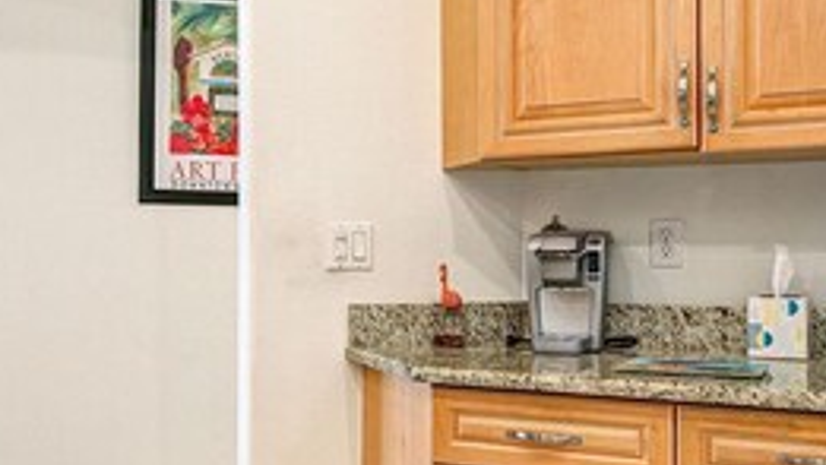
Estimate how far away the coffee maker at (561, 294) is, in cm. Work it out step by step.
Edge pixels: (558, 218), (550, 353)
True size ≈ 31.5 cm
Apparent size = sqrt((558 - 550)^2 + (353 - 218)^2) = 135 px
Focal length ≈ 990 px
Distance = focal length * true size / apparent size = 990 * 31.5 / 135 = 231.0 cm
